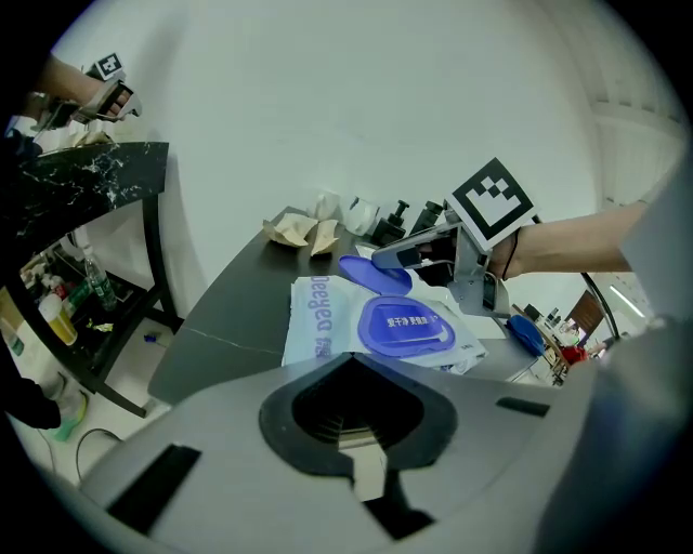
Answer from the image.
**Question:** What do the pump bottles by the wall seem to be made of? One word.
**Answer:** Plastic

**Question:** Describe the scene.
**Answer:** A fisheye view shows a dark table against a pale wall, with a white and blue package whose blue lid is being handled by a gripper on the right. Behind it are crumpled pale pieces and dark pump bottles. On the left is another dark table with a marbled top, with bottles and clutter beneath it.

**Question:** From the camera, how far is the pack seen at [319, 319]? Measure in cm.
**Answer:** 11.6 cm

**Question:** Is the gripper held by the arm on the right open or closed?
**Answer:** It looks slightly open, with its jaws around the raised lid.

